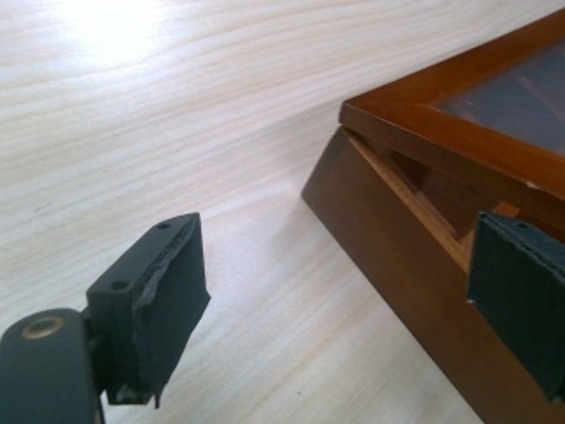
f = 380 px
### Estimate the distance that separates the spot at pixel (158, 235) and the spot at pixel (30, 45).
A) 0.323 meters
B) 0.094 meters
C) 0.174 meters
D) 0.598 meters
C

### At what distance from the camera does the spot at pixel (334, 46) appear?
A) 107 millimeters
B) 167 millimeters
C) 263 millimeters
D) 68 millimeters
C

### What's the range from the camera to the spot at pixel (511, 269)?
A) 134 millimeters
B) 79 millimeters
B

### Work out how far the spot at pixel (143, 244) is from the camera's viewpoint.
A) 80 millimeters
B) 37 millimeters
A

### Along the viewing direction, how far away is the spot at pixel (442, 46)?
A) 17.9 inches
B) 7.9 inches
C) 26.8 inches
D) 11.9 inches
D

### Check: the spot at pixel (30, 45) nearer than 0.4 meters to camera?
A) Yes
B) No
A

